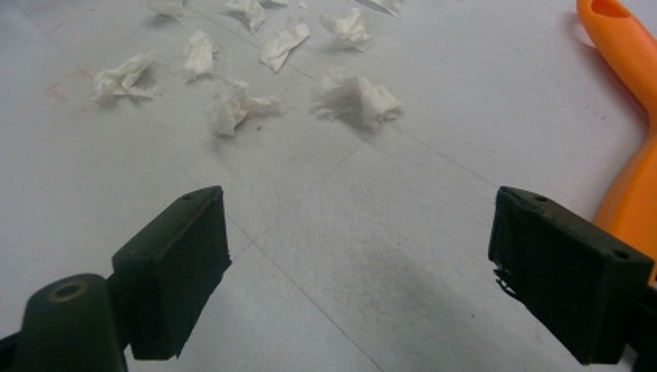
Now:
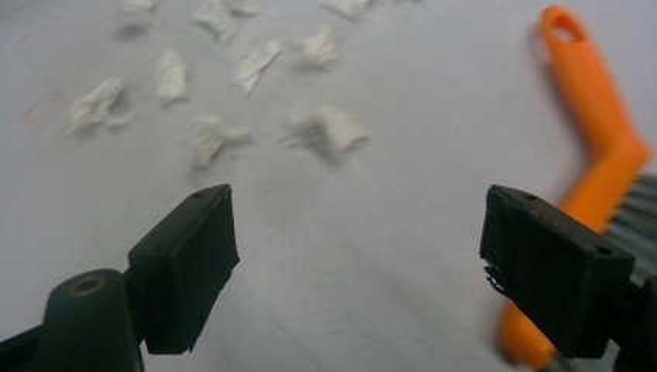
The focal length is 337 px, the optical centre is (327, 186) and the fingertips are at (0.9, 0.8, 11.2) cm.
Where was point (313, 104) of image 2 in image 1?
[346, 73]
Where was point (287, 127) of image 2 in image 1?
[317, 98]
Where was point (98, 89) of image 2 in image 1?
[124, 63]
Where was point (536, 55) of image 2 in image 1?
[575, 37]
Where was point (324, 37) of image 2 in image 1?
[355, 18]
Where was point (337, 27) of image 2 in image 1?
[367, 13]
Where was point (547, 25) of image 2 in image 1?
[585, 6]
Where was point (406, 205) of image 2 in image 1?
[447, 174]
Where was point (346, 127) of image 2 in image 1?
[380, 97]
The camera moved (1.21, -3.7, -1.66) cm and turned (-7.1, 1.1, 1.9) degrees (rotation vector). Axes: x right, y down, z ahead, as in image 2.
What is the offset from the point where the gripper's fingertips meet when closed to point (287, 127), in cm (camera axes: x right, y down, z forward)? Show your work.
Match in image 1: (317, 98)
Lens distortion: small
Corrected for the turn = (317, 98) rotated by (7.1, -1.1, -1.9) degrees = (306, 52)
Parallax in y = 52 - 127 = -75 px
Pixels from centre = 52 - 186 = -134 px
Depth = (focal length × move down - pixels from centre × move ahead) / parallax = (337 × (-3.7) - (-134) × (-1.66)) / (-75) = (-1246.9 - 222.44) / (-75) = -1469.34 / (-75) = 19.6 cm
Right of the camera = (x - centre x) × depth / focal length = (287 - 327) × 19.6 / 337 = -2.3 cm
Down from the camera = (y - centre y) × depth / focal length = (127 - 186) × 19.6 / 337 = -3.4 cm
From the fingertips = (right, down, depth) - fingertips = (-2.3, -3.4, 19.6) - (0.9, 0.8, 11.2) = (-3.2, -4.2, 8.4) cm
If I closed now, would that point be between the fingertips? no
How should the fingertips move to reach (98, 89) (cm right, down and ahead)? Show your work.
Match in image 1: (124, 63)
Lens distortion: small
Corrected for the turn = (124, 63) rotated by (7.1, -1.1, -1.9) degrees = (99, 19)
Parallax in y = 19 - 89 = -70 px
Pixels from centre = 19 - 186 = -167 px
Depth = (focal length × move down - pixels from centre × move ahead) / parallax = (337 × (-3.7) - (-167) × (-1.66)) / (-70) = (-1246.9 - 277.22) / (-70) = -1524.12 / (-70) = 21.8 cm
Right of the camera ≈ -14.9 cm
Down from the camera ≈ -6.4 cm
From the fingertips = (right, down, depth) - fingertips = (-14.9, -6.4, 21.8) - (0.9, 0.8, 11.2) = (-15.8, -7.2, 10.6) cm
If I closed now, would that point be between the fingertips? no
